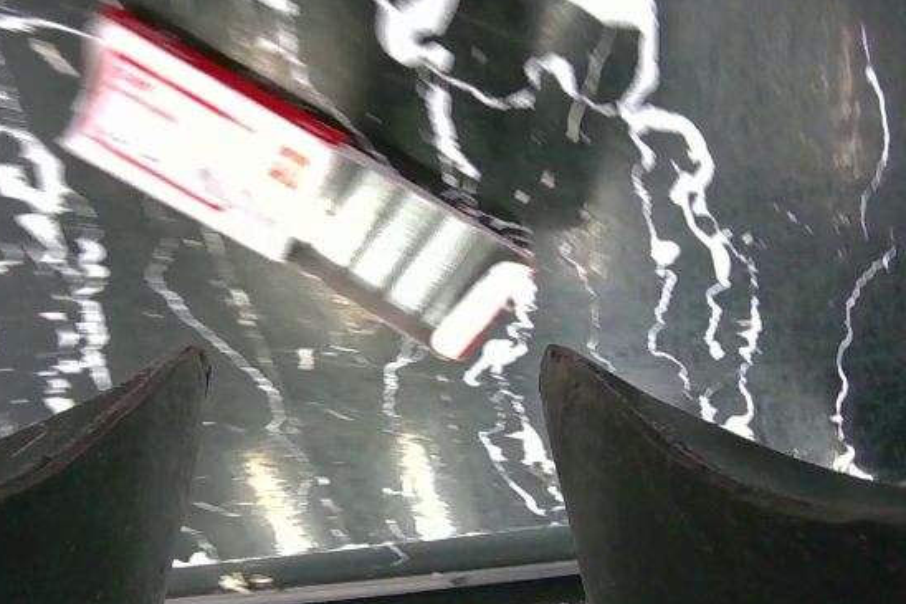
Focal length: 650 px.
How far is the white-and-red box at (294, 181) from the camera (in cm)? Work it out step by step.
Actual span ≈ 13.6 cm
Edges: (85, 67), (510, 299)
Span in the image = √((510 - 85)² + (299 - 67)²) = 484 px
Distance = focal length × actual span / span in the image = 650 × 13.6 / 484 = 18.3 cm
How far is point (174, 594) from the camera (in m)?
0.310
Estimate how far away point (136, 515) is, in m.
0.103
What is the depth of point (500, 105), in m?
0.167
